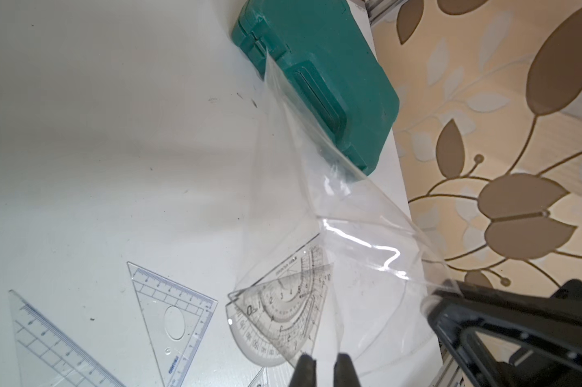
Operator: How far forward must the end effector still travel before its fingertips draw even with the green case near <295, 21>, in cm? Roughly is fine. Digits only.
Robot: 32
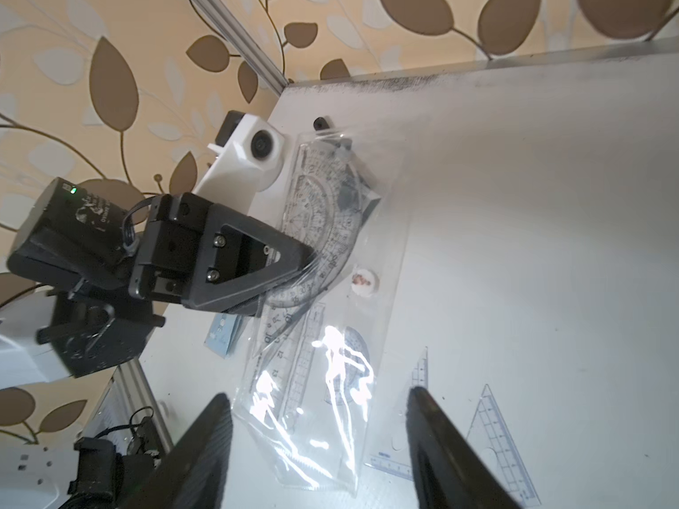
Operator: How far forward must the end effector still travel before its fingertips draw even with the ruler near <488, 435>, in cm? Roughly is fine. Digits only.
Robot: 11
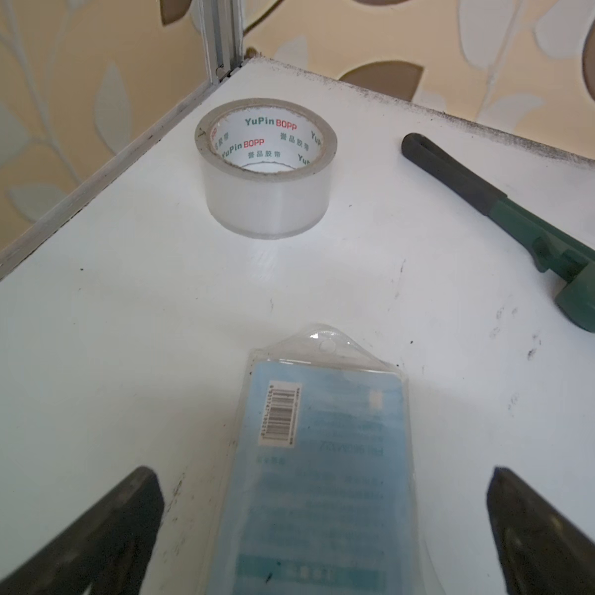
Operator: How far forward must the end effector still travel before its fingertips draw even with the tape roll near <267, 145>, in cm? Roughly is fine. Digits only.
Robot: 23
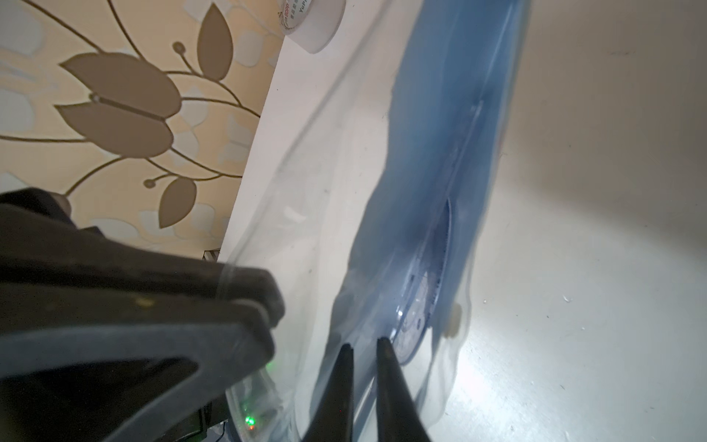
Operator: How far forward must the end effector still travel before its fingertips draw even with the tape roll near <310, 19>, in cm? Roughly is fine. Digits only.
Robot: 34
